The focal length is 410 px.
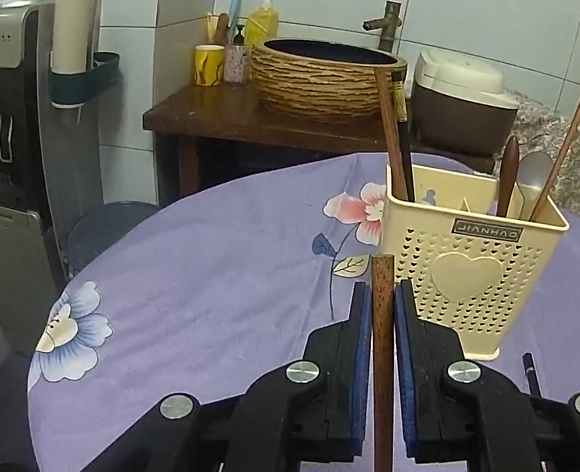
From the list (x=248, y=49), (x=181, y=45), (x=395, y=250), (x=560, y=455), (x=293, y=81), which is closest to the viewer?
(x=560, y=455)

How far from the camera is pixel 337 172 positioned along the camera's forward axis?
0.626 metres

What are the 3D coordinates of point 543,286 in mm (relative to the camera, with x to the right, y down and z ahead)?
(303, 69, 427)

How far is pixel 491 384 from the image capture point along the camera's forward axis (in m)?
0.070

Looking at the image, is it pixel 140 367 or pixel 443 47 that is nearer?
pixel 140 367

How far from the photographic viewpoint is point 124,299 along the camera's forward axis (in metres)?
0.378

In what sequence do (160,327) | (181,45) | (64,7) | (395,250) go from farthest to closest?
(181,45), (64,7), (160,327), (395,250)

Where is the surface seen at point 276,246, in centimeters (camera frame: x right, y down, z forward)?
(-1.6, 1.2, 47.3)

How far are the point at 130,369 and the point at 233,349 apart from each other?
93 mm

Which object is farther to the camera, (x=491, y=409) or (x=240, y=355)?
(x=240, y=355)

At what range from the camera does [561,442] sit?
57mm

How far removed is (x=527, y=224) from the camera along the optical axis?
0.837ft

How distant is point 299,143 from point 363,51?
1.381 ft

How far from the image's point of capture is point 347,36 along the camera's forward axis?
3.687ft

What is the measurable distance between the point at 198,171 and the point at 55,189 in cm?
34.7

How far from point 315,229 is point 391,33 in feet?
2.627

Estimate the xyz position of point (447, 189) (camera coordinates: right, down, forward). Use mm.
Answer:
(132, -38, 326)

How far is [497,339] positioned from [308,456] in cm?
31.9

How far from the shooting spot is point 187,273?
1.378ft

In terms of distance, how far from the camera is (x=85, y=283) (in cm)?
37.3

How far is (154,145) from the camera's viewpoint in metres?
0.957

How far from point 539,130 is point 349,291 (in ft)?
2.321

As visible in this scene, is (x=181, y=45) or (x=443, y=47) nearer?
(x=181, y=45)
